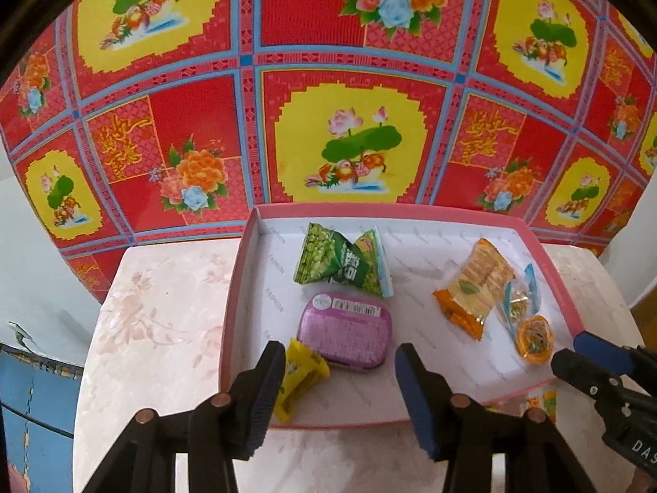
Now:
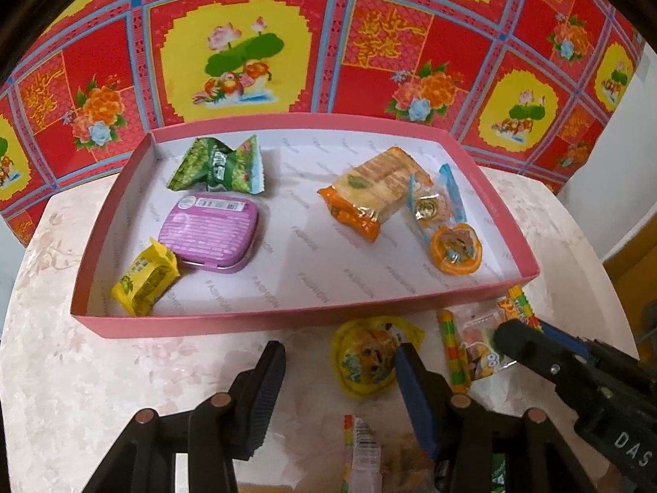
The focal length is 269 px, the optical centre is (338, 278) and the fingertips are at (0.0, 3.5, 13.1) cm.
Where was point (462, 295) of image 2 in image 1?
[541, 383]
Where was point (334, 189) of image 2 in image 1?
[449, 294]
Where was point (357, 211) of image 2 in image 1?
[470, 317]
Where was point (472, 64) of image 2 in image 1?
[549, 158]
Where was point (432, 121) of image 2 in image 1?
[511, 210]
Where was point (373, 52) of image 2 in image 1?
[475, 151]
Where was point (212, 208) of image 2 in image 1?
[350, 311]
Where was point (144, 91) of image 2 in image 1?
[253, 164]
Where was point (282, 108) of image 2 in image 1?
[391, 199]
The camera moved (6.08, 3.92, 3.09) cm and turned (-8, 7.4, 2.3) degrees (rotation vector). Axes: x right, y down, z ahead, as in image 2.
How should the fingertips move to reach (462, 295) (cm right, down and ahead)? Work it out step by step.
Same point in image 1: (541, 383)
Lens distortion: too large to triangulate
Estimated depth ≈ 13.8 cm
Right of the camera ≈ 6.9 cm
Down from the camera ≈ 1.0 cm
Offset = (right, down, depth) − fingertips = (6.9, 1.0, 13.8) − (0.0, 3.5, 13.1) = (6.9, -2.5, 0.7) cm
Between the fingers? no
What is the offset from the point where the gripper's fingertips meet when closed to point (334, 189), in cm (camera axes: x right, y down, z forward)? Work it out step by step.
Same point in image 1: (449, 294)
Lens distortion: too large to triangulate
Estimated depth ≈ 16.4 cm
Right of the camera ≈ -0.3 cm
Down from the camera ≈ -5.6 cm
Offset = (right, down, depth) − fingertips = (-0.3, -5.6, 16.4) − (0.0, 3.5, 13.1) = (-0.3, -9.1, 3.3) cm
Between the fingers? no
